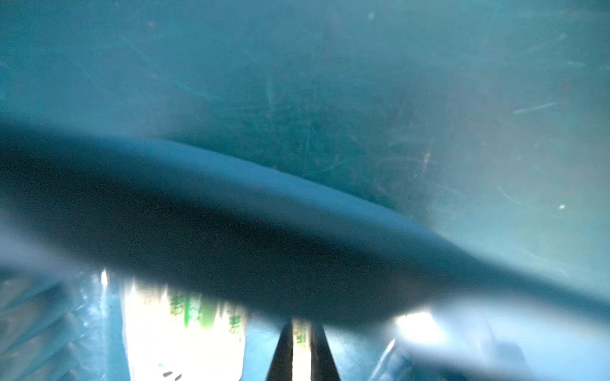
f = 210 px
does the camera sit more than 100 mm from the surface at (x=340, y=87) no
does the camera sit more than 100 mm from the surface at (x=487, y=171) no
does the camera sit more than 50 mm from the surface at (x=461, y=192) yes
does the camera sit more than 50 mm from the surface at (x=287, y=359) yes
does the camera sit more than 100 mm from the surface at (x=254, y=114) no
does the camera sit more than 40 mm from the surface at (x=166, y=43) yes
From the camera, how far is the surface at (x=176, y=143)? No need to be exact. It's about 73 mm away.
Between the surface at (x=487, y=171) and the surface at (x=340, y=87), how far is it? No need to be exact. Straight line: 59 mm.
